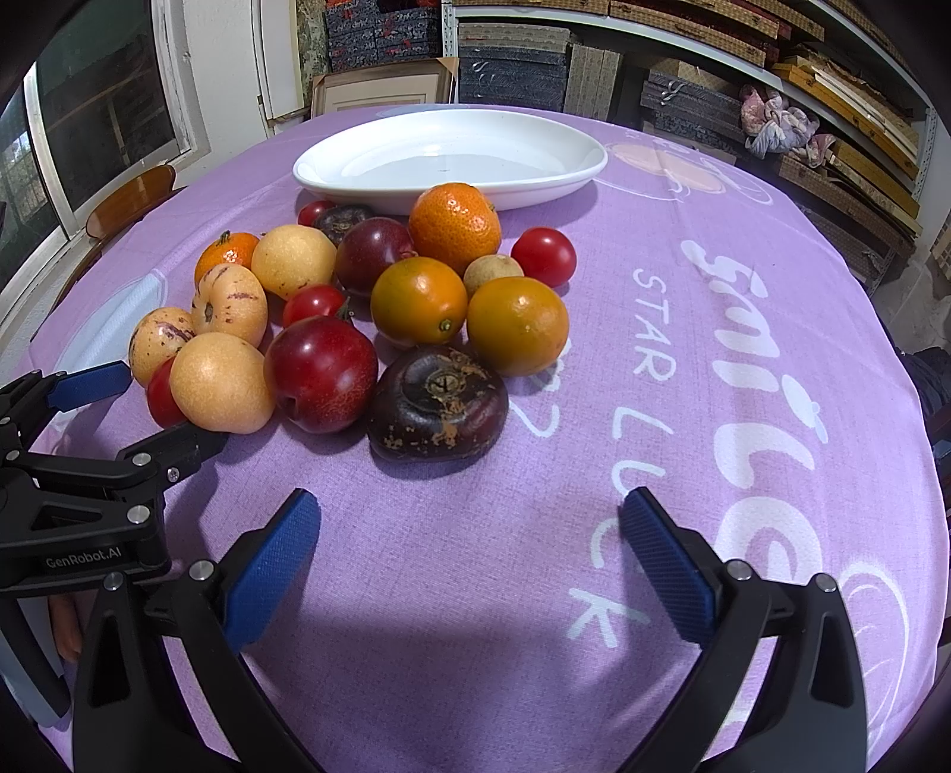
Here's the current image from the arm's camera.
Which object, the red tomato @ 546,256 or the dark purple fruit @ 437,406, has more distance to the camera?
The red tomato.
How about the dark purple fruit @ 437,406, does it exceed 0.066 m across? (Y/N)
N.
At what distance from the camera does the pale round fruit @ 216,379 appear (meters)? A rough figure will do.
0.11 m.
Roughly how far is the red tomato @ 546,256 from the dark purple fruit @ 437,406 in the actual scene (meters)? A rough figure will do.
0.10 m.
